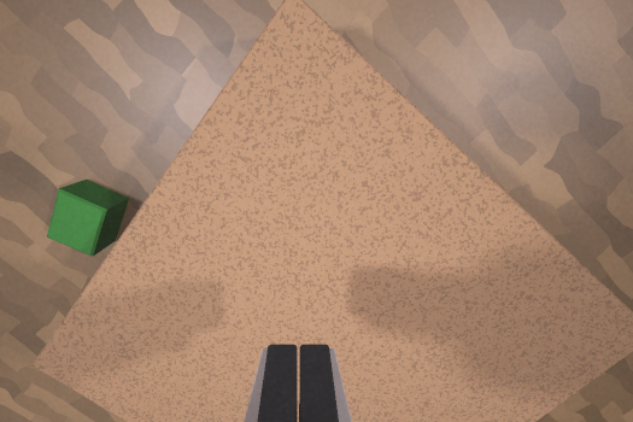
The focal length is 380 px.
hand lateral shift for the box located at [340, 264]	Right 0.02 meters
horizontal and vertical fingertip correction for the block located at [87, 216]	Left 0.12 meters, up 0.02 meters
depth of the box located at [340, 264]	0.17 meters
